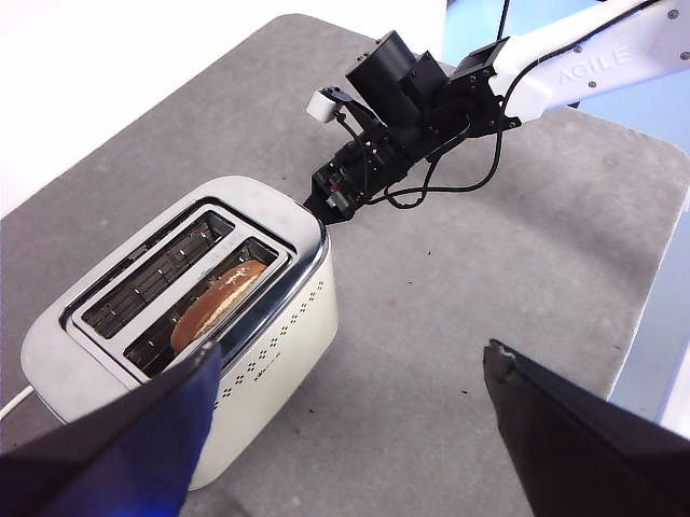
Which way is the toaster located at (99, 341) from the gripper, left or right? left
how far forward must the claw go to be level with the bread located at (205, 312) roughly 23.6 centimetres
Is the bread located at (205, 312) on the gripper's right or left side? left
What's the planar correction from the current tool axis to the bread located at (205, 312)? left by 11.8 centimetres / down by 10.5 centimetres
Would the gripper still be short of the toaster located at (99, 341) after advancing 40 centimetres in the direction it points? nope
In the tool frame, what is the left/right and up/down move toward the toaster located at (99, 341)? left by 19.5 centimetres / down by 12.1 centimetres
